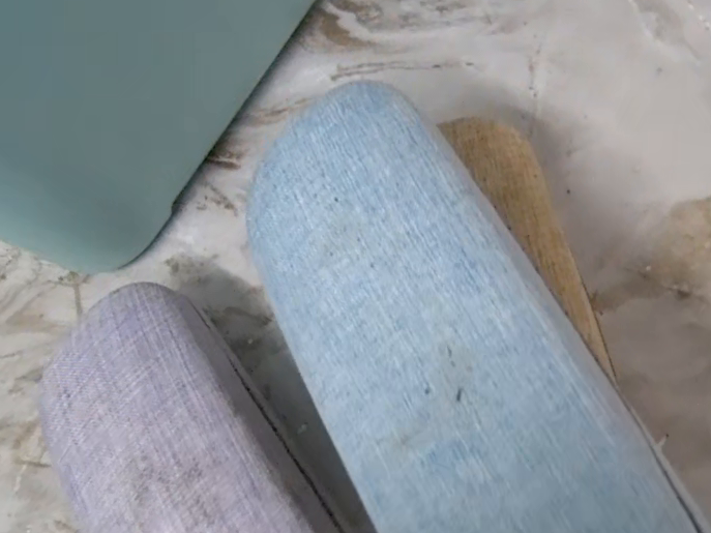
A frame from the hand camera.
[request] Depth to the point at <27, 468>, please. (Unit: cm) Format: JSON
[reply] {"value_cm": 26.0}
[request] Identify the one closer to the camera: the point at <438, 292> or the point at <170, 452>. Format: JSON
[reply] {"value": "point at <438, 292>"}
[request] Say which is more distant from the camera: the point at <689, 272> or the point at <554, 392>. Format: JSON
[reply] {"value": "point at <689, 272>"}
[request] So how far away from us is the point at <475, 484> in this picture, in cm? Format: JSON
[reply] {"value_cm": 13.9}
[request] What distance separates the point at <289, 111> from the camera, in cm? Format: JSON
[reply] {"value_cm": 27.7}
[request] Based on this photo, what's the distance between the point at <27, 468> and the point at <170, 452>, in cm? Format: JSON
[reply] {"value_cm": 8.9}
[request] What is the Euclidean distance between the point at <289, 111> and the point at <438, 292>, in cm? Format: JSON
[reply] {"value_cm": 14.2}
